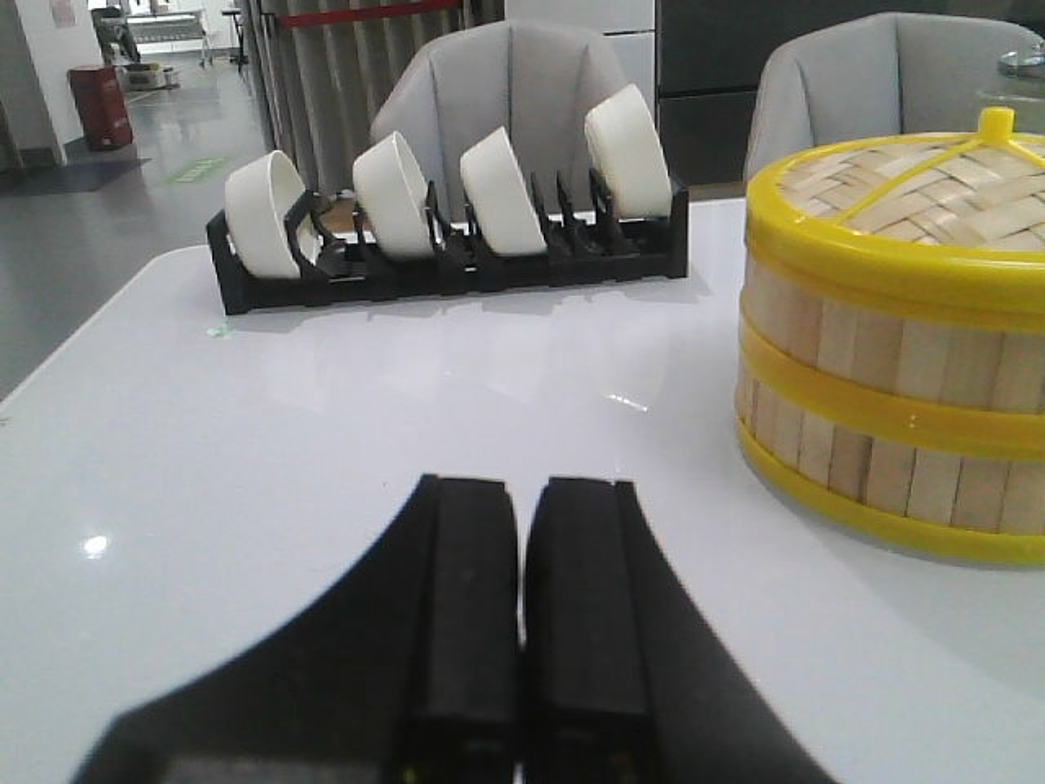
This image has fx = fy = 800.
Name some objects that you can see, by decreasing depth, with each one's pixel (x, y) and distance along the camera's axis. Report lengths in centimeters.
1. gray chair: [539, 82], 149.4 cm
2. gray chair: [898, 72], 107.2 cm
3. black cup rack: [600, 250], 72.5 cm
4. white cup: [622, 139], 67.0 cm
5. white cup: [389, 183], 67.0 cm
6. white cup: [258, 196], 66.5 cm
7. white cup: [493, 183], 66.2 cm
8. yellow bamboo steamer basket: [892, 378], 34.0 cm

